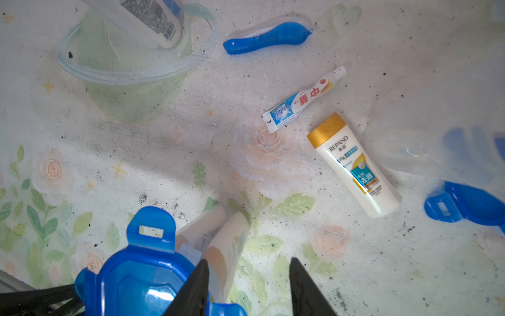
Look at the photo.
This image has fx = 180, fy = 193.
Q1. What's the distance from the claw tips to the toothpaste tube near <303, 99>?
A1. 7.3 in

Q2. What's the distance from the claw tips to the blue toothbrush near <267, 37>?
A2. 9.2 in

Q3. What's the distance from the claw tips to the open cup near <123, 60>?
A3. 12.9 in

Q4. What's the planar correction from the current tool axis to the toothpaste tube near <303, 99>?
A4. right: 2.6 in; up: 2.3 in

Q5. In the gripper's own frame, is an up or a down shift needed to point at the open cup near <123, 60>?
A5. up

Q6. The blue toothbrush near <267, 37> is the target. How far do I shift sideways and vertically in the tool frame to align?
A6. right: 0.9 in; up: 4.8 in

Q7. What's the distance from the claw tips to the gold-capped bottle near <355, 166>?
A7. 6.6 in

